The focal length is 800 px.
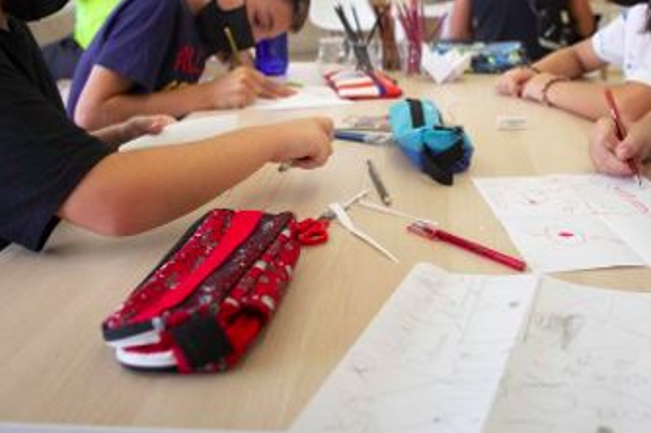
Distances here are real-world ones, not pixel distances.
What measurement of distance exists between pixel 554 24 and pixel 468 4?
1.15 feet

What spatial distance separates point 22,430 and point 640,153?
2.92 feet

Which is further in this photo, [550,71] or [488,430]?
[550,71]

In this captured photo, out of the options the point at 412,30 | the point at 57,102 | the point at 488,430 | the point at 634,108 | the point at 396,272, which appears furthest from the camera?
the point at 412,30

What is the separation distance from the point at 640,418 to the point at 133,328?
380mm

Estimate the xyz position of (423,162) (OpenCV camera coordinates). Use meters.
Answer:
(0.14, -0.08, 1.12)

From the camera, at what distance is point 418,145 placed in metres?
1.13

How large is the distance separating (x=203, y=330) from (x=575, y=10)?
2870mm

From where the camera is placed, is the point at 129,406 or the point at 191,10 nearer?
the point at 129,406

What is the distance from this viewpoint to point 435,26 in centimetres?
365

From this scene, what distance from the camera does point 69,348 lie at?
686mm

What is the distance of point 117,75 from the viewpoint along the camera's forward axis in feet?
5.49

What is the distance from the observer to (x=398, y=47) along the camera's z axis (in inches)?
83.9

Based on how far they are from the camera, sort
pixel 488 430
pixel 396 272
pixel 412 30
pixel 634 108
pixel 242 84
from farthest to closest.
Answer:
1. pixel 412 30
2. pixel 242 84
3. pixel 634 108
4. pixel 396 272
5. pixel 488 430

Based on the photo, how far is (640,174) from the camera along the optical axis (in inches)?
43.2

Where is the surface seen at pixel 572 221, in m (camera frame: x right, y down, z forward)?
(0.29, 0.01, 0.92)

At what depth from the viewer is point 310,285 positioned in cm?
78

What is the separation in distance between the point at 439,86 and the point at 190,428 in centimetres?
142

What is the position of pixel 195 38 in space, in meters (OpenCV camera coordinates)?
(-0.29, -0.40, 1.81)

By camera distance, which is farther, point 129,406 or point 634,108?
point 634,108

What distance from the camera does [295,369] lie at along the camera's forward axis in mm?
634

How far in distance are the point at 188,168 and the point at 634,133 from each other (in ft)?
2.16

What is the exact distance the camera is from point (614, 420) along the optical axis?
21.7 inches
